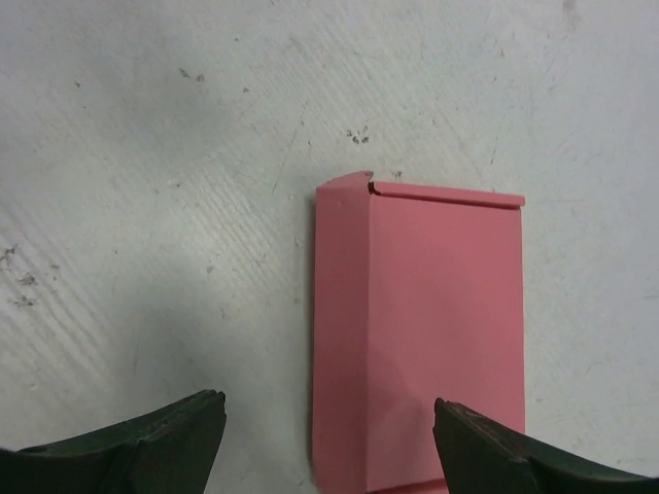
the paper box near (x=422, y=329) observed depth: 5.9 inches
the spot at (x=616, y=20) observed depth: 10.2 inches
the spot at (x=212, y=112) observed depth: 6.5 inches
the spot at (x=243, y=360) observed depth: 6.4 inches
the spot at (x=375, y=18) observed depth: 7.7 inches
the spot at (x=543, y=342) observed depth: 8.6 inches
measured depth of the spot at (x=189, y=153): 6.4 inches
